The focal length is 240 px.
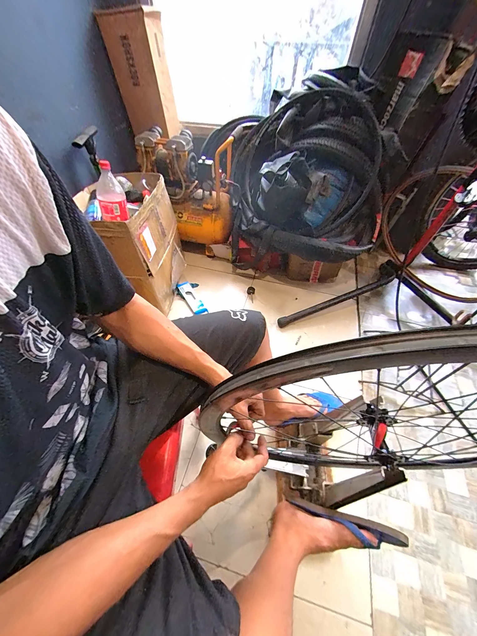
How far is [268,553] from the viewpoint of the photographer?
492 mm

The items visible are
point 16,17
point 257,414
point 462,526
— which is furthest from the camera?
point 16,17

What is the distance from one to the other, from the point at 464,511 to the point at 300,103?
1698 mm

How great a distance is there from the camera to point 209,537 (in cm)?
72.6

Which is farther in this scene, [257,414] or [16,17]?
[16,17]

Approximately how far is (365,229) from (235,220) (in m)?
0.691

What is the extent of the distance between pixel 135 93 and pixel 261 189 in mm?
787

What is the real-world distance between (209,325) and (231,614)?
453 mm

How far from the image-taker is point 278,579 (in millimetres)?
431

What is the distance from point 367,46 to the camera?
108.6 centimetres

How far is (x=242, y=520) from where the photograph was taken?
0.759 meters

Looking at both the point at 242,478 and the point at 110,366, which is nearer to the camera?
the point at 242,478

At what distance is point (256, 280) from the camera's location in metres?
1.411

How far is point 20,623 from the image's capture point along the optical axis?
8.46 inches

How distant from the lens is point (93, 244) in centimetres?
30.4

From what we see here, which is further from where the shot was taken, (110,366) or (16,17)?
(16,17)

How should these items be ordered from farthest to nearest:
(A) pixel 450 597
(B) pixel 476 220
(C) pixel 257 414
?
(B) pixel 476 220, (A) pixel 450 597, (C) pixel 257 414

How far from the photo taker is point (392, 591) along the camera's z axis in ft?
2.171

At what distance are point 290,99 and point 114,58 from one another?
831 mm

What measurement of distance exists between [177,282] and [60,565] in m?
1.184

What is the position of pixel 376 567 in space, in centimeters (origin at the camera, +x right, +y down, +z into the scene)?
(40.1, 72.3, 69.6)

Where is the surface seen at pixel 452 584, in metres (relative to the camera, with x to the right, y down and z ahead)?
(0.596, 0.743, 0.669)

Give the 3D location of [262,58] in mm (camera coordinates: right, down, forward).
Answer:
(121, -1327, 1228)
